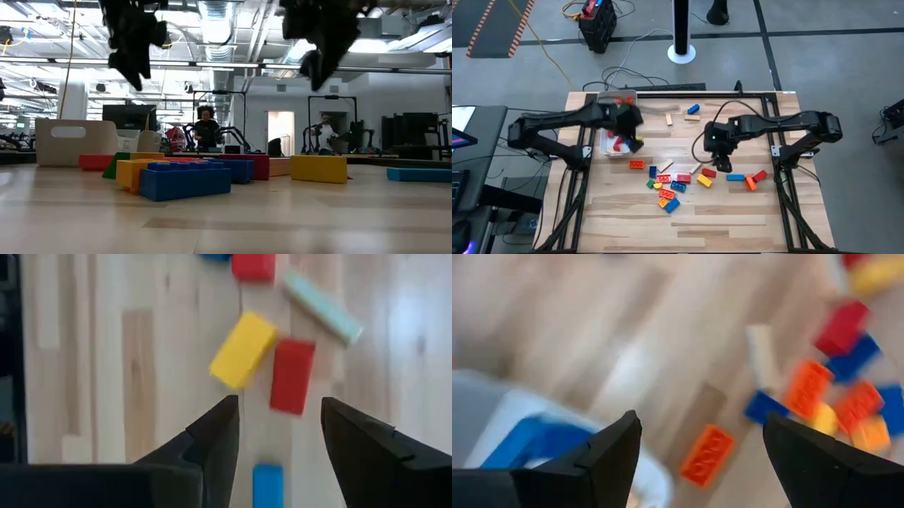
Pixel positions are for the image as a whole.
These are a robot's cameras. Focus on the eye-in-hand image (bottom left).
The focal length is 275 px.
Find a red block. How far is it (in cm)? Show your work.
Position in the image: (293, 374)
Endpoints: (285, 411), (297, 339)
Span in pixels = sqrt((297 - 285)^2 + (411 - 339)^2) = 73 px
Physical span ≈ 6.3 cm
Depth = focal length * physical span / span in pixels = 275 * 6.3 / 73 = 23.7 cm
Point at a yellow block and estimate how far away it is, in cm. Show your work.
Position in the image: (244, 348)
Endpoints: (222, 382), (265, 319)
Span in pixels = sqrt((265 - 222)^2 + (382 - 319)^2) = 76 px
Physical span ≈ 6.1 cm
Depth = focal length * physical span / span in pixels = 275 * 6.1 / 76 = 22.1 cm
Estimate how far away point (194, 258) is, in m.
0.26
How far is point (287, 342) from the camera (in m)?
0.23
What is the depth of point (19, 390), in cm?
32.2
